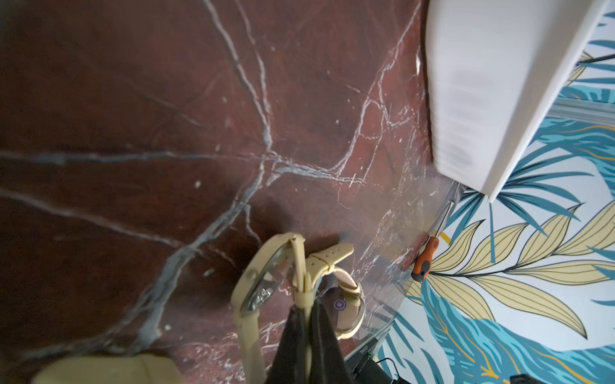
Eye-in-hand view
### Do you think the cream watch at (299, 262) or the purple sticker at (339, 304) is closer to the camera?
The cream watch.

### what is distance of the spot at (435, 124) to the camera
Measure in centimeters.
17.8 centimeters.

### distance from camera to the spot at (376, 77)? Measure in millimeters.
111 millimeters.

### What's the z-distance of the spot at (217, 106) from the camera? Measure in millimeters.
62 millimeters.

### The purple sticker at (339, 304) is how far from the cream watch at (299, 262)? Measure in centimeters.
9.1 centimeters.

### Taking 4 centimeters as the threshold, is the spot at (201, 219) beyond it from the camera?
Yes.

